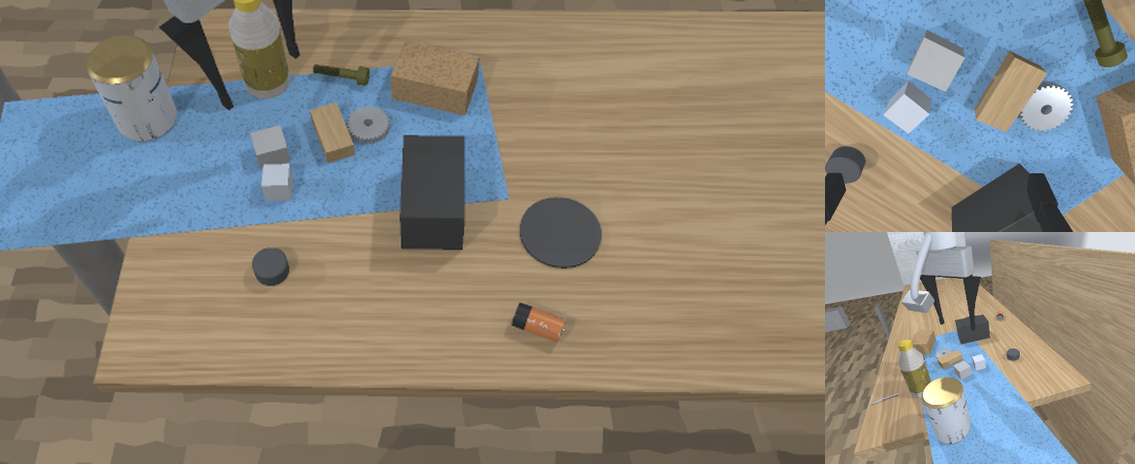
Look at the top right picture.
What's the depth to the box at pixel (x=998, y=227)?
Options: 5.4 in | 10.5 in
10.5 in
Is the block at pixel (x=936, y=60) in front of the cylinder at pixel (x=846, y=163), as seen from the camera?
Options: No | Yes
Yes
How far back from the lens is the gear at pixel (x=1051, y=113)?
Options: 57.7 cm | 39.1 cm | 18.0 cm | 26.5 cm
26.5 cm
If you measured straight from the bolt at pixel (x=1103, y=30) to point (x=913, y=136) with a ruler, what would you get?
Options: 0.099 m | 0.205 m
0.205 m
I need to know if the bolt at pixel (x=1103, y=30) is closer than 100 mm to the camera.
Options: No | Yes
No
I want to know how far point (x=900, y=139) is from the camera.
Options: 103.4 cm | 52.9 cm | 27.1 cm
27.1 cm
